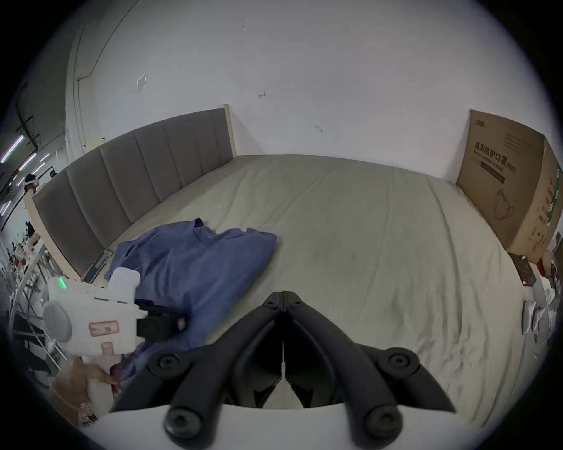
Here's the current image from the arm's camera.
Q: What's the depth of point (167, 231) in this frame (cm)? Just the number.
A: 39.4
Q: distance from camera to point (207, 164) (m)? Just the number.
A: 0.853
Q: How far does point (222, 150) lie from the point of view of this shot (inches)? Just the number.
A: 36.8
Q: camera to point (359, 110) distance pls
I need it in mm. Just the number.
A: 675
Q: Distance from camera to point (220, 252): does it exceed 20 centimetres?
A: yes
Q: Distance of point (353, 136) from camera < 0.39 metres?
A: no
